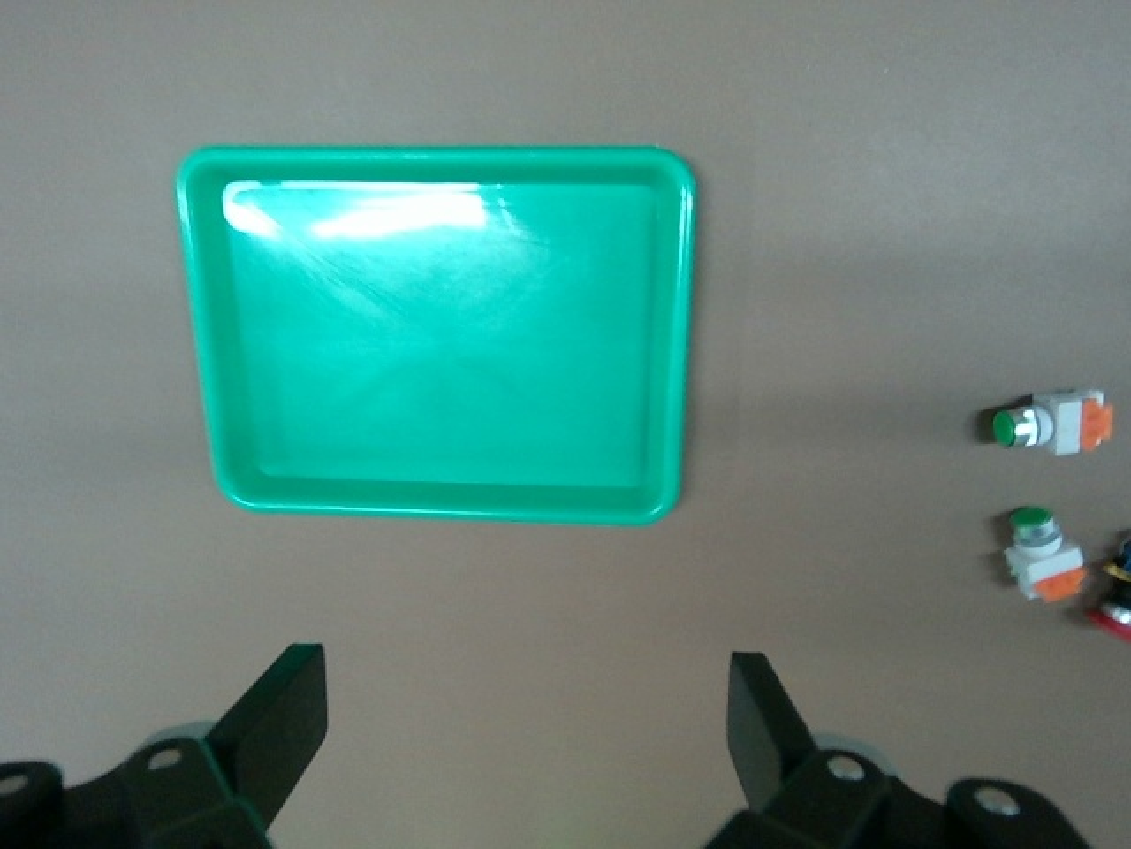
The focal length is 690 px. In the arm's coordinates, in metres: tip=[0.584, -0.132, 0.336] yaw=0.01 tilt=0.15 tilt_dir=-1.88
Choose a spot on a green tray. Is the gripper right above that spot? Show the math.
Green tray: at (442, 331)
Spot straight below the gripper: (578, 411)
Offset right in the picture ≈ -0.094 m
Offset up in the picture ≈ 0.060 m
Picture right, in the arm's axes = (cos(yaw), sin(yaw)) = (cos(0.01), sin(0.01)) = (1.000, 0.010)
Picture up, in the arm's axes = (-sin(yaw), cos(yaw)) = (-0.010, 1.000)
Move = offset right · picture right + offset up · picture up = -0.094 · (1.000, 0.010) + 0.060 · (-0.010, 1.000) = (-0.095, 0.059) m
Goal = tip + move = (0.584, -0.132) + (-0.095, 0.059) = (0.489, -0.073) m
Distance to move = √((-0.095)² + 0.059²) = 0.112 m
Lined up (within 0.02 m)? 0.112 ≥ 0.02, so no
